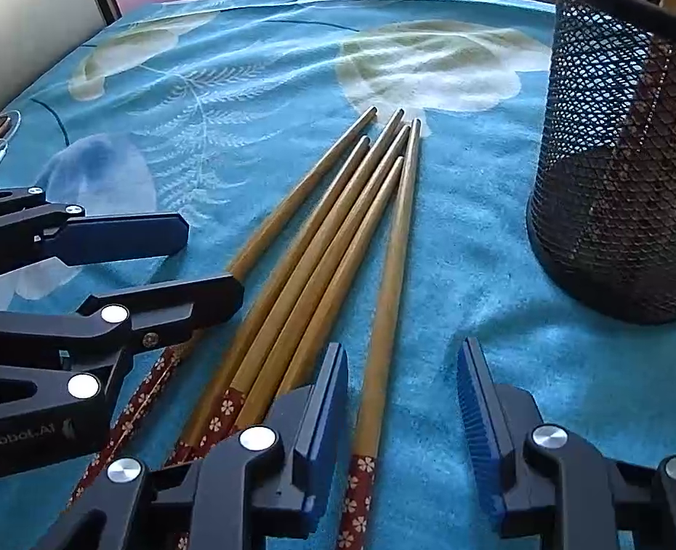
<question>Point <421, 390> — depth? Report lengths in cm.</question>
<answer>12.7 centimeters.</answer>
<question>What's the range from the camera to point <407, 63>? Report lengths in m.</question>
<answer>0.235 meters.</answer>
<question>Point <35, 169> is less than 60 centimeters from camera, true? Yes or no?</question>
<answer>Yes.</answer>
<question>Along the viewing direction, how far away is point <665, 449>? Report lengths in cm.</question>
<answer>9.5 centimeters.</answer>
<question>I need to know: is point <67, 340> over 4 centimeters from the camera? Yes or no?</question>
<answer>Yes.</answer>
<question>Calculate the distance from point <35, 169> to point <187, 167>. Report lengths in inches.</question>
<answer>6.1 inches.</answer>
